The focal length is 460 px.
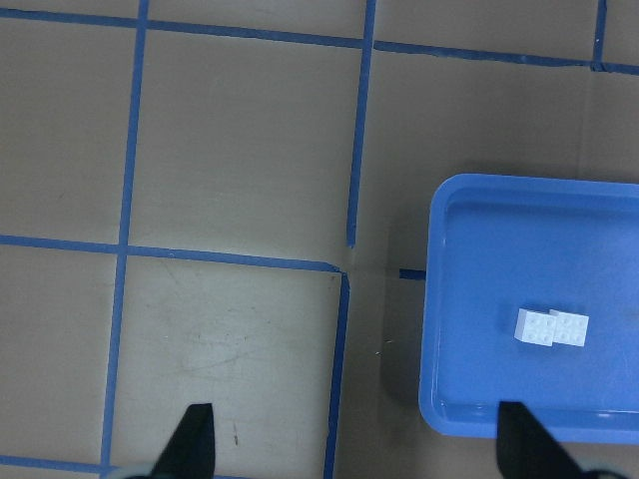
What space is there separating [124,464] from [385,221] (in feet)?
1.270

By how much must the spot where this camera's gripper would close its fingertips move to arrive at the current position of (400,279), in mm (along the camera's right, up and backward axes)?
(72, 16, -339)

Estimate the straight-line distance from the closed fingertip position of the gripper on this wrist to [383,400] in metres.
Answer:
0.364

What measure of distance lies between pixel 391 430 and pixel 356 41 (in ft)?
1.381

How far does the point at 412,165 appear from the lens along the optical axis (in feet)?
1.630

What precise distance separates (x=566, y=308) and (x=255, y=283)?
0.336 meters

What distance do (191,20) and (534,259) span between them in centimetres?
44.8

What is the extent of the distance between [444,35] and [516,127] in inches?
4.92

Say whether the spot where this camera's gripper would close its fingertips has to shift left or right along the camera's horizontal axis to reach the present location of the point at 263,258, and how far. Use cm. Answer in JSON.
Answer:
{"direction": "left", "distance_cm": 7.6}

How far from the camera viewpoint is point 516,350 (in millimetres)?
499

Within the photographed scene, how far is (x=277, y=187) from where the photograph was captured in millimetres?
497

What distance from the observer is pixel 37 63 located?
1.619ft

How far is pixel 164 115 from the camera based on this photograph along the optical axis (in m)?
0.495

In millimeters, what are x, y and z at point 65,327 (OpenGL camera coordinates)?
(-277, -93, -498)

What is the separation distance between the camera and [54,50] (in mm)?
493

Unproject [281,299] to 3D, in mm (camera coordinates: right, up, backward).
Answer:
(-44, -63, -499)

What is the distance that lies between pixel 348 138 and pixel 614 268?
318mm

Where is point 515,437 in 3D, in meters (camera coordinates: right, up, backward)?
(0.055, -0.056, -0.131)

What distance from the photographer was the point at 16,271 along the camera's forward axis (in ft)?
1.630

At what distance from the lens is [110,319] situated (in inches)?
19.62

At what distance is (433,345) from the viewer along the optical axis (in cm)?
46.8

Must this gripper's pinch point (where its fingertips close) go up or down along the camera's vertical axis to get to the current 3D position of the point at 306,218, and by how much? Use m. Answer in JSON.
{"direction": "up", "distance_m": 0.083}
